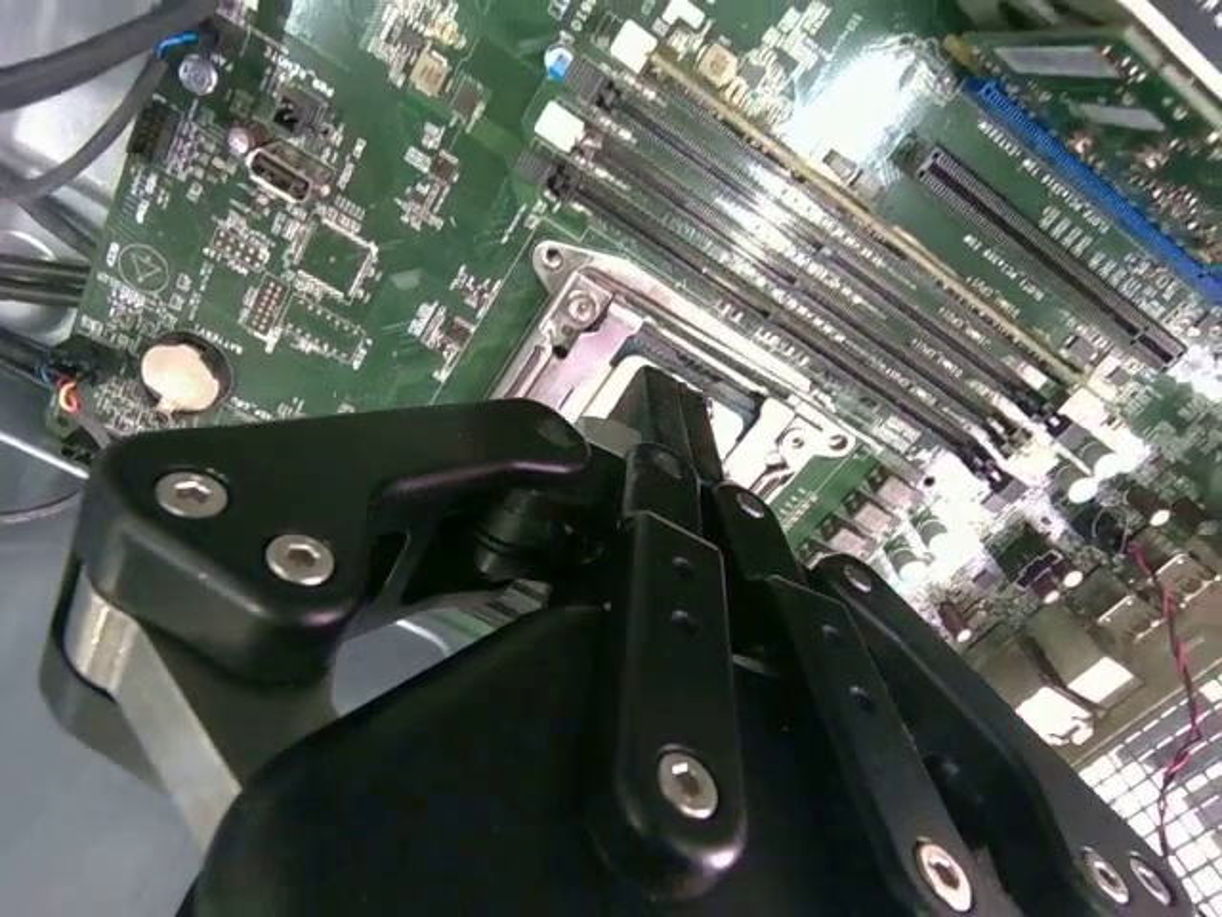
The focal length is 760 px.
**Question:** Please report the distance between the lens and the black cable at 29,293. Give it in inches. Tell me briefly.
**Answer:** 8.0 inches, roughly.

